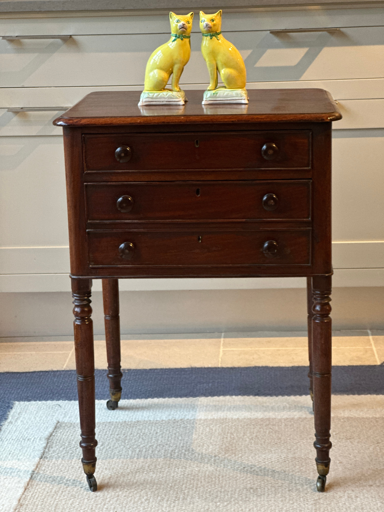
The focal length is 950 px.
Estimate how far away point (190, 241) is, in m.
1.79
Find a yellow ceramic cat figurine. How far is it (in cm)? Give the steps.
Location: (222, 62)
Endpoints: (208, 14), (233, 102)
Size in the image = √((233 - 208)² + (102 - 14)²) = 91 px
Actual size ≈ 18.0 cm
Distance from the camera = focal length · actual size / size in the image = 950 · 18.0 / 91 = 187.9 cm
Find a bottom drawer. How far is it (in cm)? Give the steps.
Location: (199, 247)
Endpoints: (88, 249), (310, 247)
Size in the image = √((310 - 88)² + (249 - 247)²) = 222 px
Actual size ≈ 41.7 cm
Distance from the camera = focal length · actual size / size in the image = 950 · 41.7 / 222 = 178.4 cm
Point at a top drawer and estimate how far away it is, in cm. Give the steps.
Location: (198, 151)
Endpoints: (84, 153), (310, 148)
Size in the image = √((310 - 84)² + (153 - 148)²) = 226 px
Actual size ≈ 41.7 cm
Distance from the camera = focal length · actual size / size in the image = 950 · 41.7 / 226 = 175.3 cm
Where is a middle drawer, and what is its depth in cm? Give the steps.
Location: (198, 201)
Endpoints: (86, 202), (309, 198)
Size in the image = √((309 - 86)² + (202 - 198)²) = 223 px
Actual size ≈ 41.6 cm
Distance from the camera = focal length · actual size / size in the image = 950 · 41.6 / 223 = 177.2 cm
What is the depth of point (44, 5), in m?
2.33
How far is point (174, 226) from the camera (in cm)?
178.9
